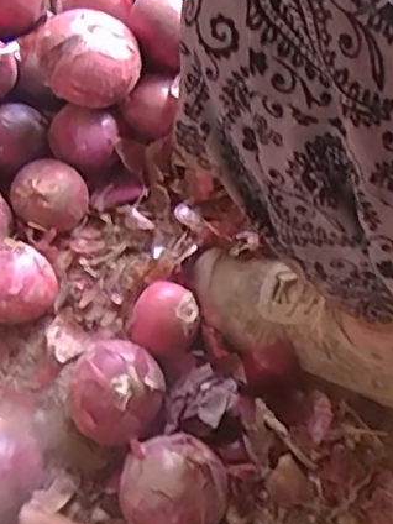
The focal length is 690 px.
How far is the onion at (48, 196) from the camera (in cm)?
73.8
